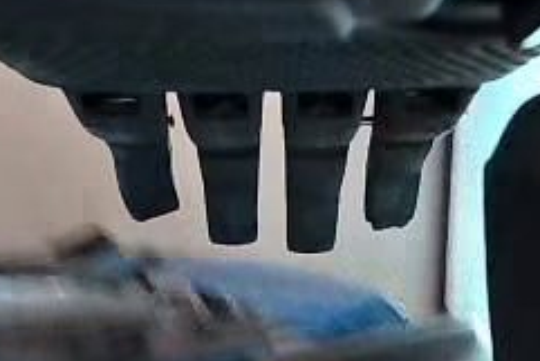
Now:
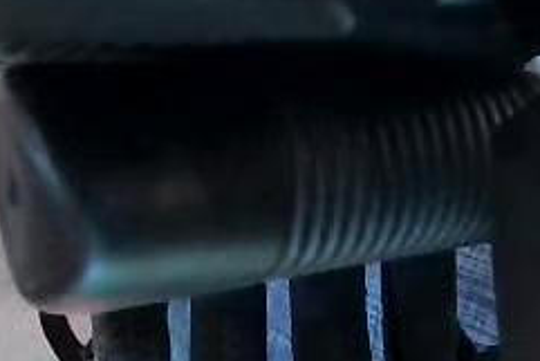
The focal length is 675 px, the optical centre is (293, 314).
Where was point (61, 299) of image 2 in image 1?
on the gripper
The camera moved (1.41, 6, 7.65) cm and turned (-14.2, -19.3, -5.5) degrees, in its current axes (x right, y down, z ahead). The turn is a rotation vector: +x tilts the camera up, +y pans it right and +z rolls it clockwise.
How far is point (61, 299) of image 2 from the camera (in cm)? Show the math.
In image 1: it moves with the camera, so can't triangulate
Depth by eye ≈ 7.7 cm
